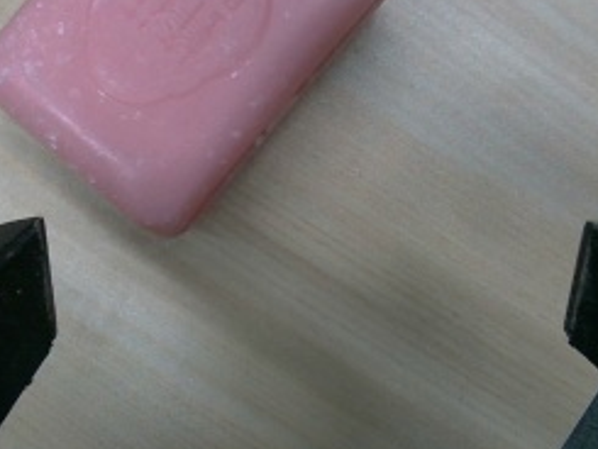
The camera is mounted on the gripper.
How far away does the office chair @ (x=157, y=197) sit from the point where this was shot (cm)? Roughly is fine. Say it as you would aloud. not in the image
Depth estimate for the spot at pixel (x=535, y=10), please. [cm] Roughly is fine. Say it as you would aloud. fourteen centimetres
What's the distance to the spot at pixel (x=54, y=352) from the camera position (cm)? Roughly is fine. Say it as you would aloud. fourteen centimetres
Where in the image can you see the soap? (x=191, y=50)
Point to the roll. not visible
